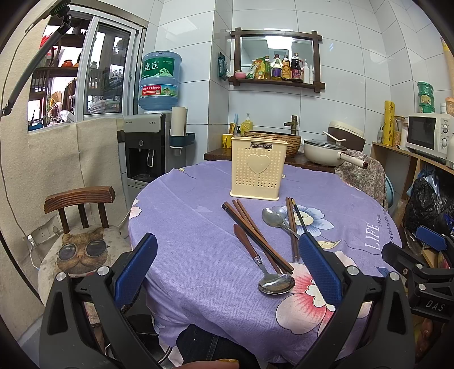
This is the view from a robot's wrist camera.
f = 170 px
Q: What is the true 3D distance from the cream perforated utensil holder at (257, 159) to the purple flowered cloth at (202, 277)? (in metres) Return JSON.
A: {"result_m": 0.304}
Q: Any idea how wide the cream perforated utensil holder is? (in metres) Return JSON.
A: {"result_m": 0.130}
